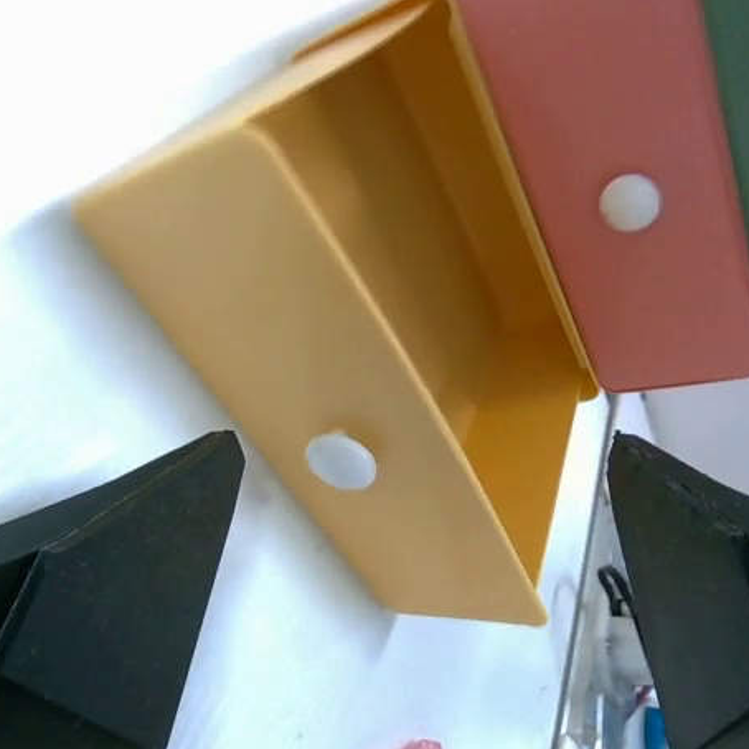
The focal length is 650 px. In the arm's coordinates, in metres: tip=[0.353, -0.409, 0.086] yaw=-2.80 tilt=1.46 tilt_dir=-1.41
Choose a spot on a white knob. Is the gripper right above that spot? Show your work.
White knob: pixel (335, 457)
Spot straight below the gripper: (193, 500)
Offset right in the picture: about 0.024 m
Offset up in the picture: about 0.014 m
Picture right, in the arm's axes = (cos(yaw), sin(yaw)) = (cos(-2.80), sin(-2.80)) = (-0.942, -0.335)
Picture up, in the arm's axes = (-sin(yaw), cos(yaw)) = (0.335, -0.942)
Move = offset right * picture right + offset up * picture up = 0.024 * (-0.942, -0.335) + 0.014 * (0.335, -0.942) = (-0.018, -0.021) m
Goal = tip + move = (0.353, -0.409) + (-0.018, -0.021) = (0.335, -0.430) m
Distance to move = sqrt((-0.018)^2 + (-0.021)^2) = 0.028 m
Lined up (within 0.02 m)? 0.028 >= 0.02, so no
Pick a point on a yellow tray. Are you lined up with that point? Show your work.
Yellow tray: pixel (332, 244)
Spot straight below the gripper: (193, 500)
Offset right in the picture: about -0.029 m (measured parallel to the ground, though from here the point appears right of the landing spot)
Offset up in the picture: about 0.041 m
Picture right, in the arm's axes = (cos(yaw), sin(yaw)) = (cos(-2.80), sin(-2.80)) = (-0.942, -0.335)
Picture up, in the arm's axes = (-sin(yaw), cos(yaw)) = (0.335, -0.942)
Move = offset right * picture right + offset up * picture up = -0.029 * (-0.942, -0.335) + 0.041 * (0.335, -0.942) = (0.041, -0.029) m
Goal = tip + move = (0.353, -0.409) + (0.041, -0.029) = (0.394, -0.438) m
Distance to move = sqrt(0.041^2 + (-0.029)^2) = 0.050 m
Lined up (within 0.02 m)? 0.050 >= 0.02, so no
